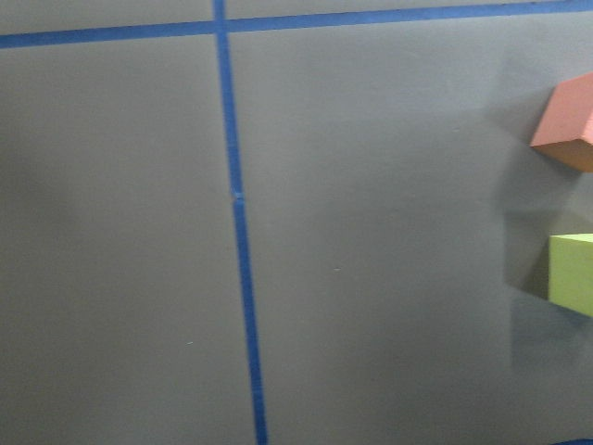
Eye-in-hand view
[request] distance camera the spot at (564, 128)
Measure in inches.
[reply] Approximately 13.5 in.
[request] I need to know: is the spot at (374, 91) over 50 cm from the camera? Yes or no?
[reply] no
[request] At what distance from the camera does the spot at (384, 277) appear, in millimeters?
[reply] The depth is 374 mm.
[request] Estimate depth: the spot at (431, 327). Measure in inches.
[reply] 15.0 in.
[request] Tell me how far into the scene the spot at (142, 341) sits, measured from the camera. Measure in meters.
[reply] It's roughly 0.356 m from the lens.
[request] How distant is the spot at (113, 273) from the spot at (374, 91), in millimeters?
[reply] 262 mm or so.
